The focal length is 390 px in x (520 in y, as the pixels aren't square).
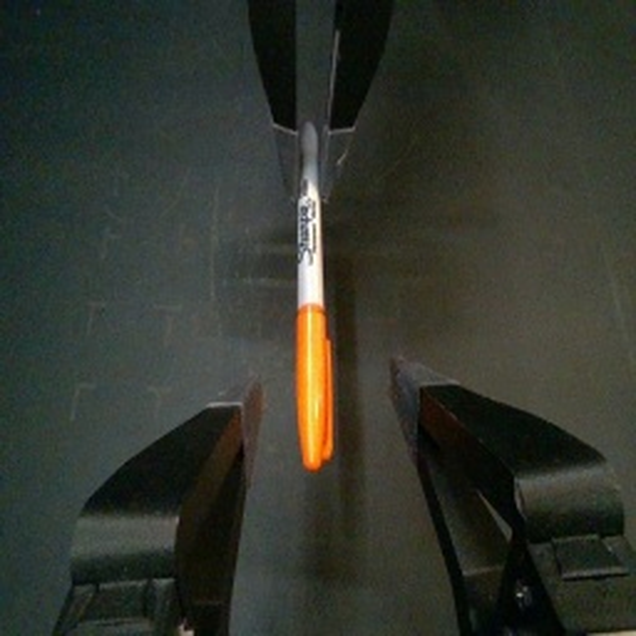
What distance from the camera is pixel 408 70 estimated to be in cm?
27.4

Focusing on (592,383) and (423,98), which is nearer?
(592,383)

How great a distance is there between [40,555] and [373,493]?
16.7cm

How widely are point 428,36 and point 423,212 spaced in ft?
0.379

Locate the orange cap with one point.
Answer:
[309, 386]

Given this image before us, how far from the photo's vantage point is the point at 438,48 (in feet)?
0.924

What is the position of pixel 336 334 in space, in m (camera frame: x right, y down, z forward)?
(0.011, 0.005, 0.220)

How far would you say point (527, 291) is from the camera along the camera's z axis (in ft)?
0.756

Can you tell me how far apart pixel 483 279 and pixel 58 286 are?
0.829 ft

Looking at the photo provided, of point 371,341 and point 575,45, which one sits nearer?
point 371,341

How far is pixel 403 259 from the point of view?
0.234 m

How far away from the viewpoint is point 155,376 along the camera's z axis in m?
0.214

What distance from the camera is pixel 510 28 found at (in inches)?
11.57

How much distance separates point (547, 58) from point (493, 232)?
129 millimetres

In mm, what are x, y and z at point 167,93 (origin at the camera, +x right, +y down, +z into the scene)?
(-104, -120, 269)

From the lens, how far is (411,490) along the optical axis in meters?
0.200

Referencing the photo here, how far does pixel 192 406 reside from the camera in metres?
0.210
